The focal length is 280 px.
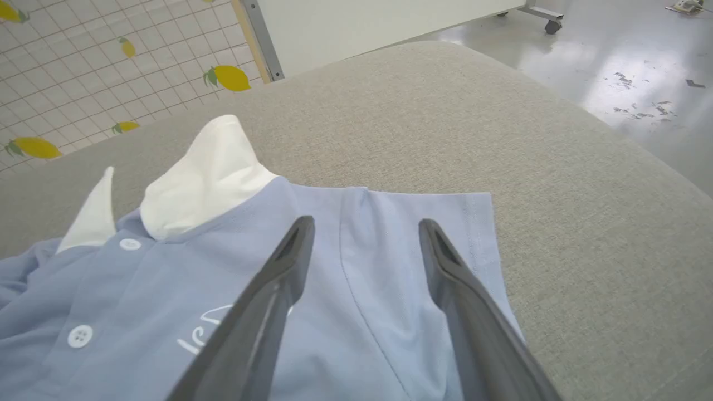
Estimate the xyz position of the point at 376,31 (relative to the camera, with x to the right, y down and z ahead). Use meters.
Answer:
(0.081, -0.656, 1.066)

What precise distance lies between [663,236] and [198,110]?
487 millimetres

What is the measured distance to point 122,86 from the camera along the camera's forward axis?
0.732 meters

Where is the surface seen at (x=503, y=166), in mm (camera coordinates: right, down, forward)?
(124, -27, 231)

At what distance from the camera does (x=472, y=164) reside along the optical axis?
23.7 cm

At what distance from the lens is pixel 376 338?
15.5 centimetres

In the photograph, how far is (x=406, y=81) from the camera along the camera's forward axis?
34.1 centimetres

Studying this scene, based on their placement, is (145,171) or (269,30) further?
(269,30)

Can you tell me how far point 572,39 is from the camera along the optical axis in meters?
1.153

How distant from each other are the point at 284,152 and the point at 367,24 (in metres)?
0.988

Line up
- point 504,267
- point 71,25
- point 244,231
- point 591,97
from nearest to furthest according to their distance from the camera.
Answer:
1. point 504,267
2. point 244,231
3. point 71,25
4. point 591,97

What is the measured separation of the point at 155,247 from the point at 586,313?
0.281 metres

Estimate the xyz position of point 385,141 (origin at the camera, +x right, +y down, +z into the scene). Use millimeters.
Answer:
(29, -56, 267)

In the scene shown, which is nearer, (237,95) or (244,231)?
(244,231)

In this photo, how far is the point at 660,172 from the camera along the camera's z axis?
0.212 meters

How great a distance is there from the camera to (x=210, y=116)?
0.349 metres

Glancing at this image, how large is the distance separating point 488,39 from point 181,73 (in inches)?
51.05

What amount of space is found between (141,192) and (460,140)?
30.9 centimetres

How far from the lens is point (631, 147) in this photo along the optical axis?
0.230 metres

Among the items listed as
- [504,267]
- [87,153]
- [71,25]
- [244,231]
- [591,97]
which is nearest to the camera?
[504,267]

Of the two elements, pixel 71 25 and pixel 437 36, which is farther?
pixel 437 36

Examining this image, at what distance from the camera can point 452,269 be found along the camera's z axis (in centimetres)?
8.3

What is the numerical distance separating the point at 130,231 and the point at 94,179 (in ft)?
0.521
